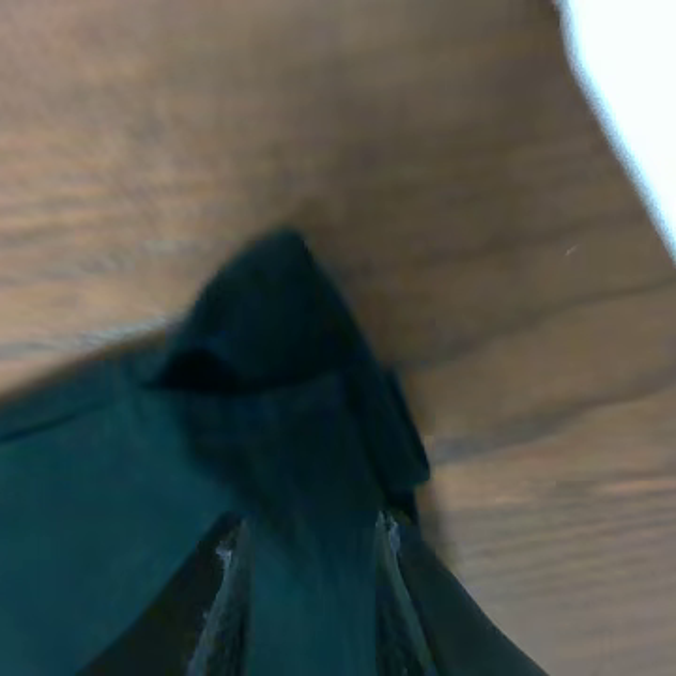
Input: The garment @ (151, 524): nearer than 17 centimeters to the end effector's fingertips?
Output: Yes
